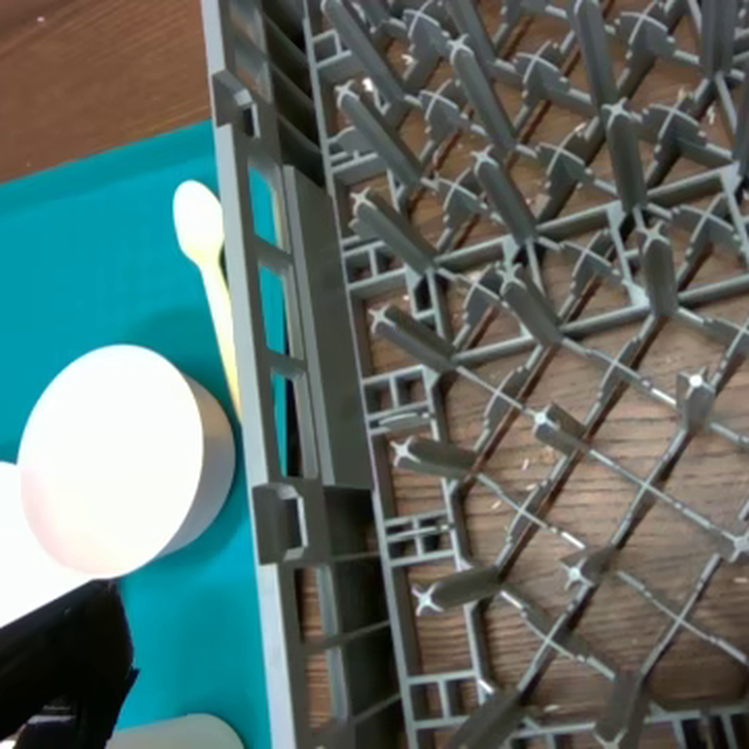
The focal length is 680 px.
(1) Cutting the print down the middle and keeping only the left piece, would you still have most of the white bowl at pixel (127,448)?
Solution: yes
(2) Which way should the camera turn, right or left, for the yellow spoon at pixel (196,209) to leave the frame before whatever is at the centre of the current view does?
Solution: right
